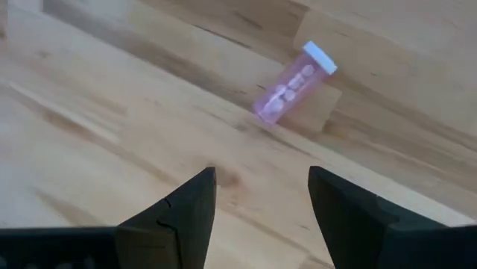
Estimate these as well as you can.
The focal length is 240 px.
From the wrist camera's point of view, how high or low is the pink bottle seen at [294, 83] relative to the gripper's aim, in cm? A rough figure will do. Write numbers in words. Three centimetres up.
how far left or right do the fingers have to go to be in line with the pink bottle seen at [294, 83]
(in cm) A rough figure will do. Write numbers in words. Three centimetres to the right.
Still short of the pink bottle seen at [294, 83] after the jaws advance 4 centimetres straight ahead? Yes.
